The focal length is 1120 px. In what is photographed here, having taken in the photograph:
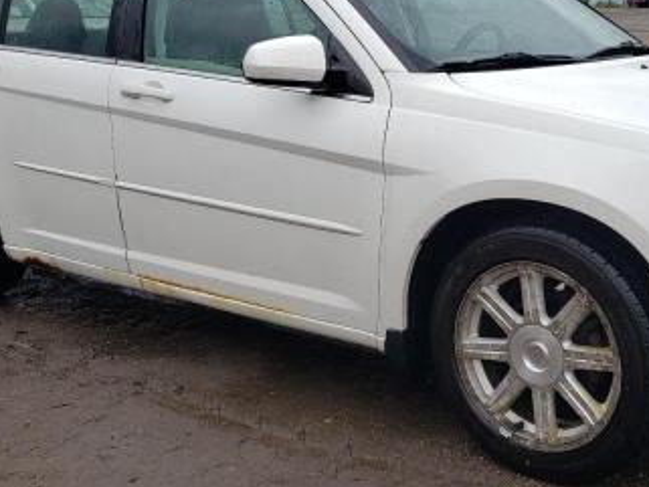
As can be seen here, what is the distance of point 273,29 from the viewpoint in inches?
157

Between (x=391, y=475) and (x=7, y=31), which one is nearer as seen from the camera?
(x=391, y=475)

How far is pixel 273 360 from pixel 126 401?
638 mm

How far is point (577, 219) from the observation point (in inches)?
126

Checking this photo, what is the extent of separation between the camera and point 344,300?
12.2 feet

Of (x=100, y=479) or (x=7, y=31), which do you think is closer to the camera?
(x=100, y=479)

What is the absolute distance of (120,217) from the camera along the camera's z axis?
4.39 meters

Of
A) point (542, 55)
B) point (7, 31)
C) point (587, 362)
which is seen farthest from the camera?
point (7, 31)

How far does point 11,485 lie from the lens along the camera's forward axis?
354 centimetres

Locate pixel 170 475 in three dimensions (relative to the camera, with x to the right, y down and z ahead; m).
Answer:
(-0.47, 0.72, 3.55)

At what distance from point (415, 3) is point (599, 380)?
5.06ft

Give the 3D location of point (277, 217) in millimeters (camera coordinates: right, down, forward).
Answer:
(-154, -89, 3815)

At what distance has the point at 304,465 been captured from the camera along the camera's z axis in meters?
3.58

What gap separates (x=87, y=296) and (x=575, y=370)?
2.97 m

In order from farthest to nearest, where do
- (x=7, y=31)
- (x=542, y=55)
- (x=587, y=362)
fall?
(x=7, y=31) → (x=542, y=55) → (x=587, y=362)

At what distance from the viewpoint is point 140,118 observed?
421cm

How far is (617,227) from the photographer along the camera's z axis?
3.03m

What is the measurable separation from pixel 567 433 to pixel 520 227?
2.07ft

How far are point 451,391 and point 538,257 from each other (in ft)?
1.93

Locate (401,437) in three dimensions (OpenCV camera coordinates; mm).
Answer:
(260, 655, 3770)

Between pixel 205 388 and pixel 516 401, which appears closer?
pixel 516 401

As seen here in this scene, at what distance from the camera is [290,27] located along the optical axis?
392cm

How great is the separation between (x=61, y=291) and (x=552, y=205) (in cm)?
313
